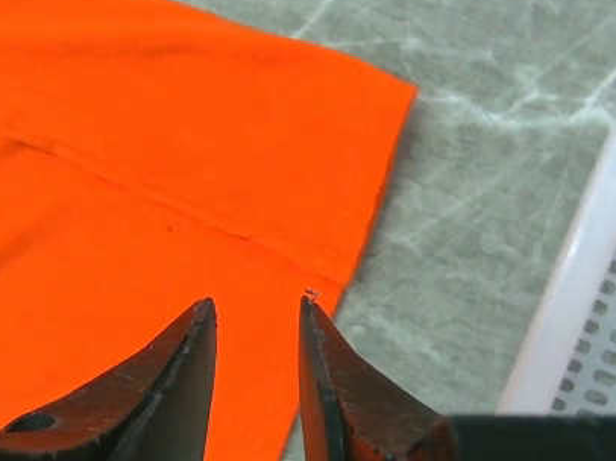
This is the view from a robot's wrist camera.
Guess how far point (305, 108) is from the lens. Reply in plain English. -> Its depth is about 275 millimetres.
From the viewpoint of this shot, is point (9, 150) under 100 millimetres away? -> No
Quick check: how far is point (609, 187) from point (386, 402)? Reply in plain English. -> About 124 millimetres.
Is point (392, 126) nearer than 200 millimetres to the camera or not? -> No
Say the depth of point (53, 260). Reply in plain English. -> It's 288 millimetres away.
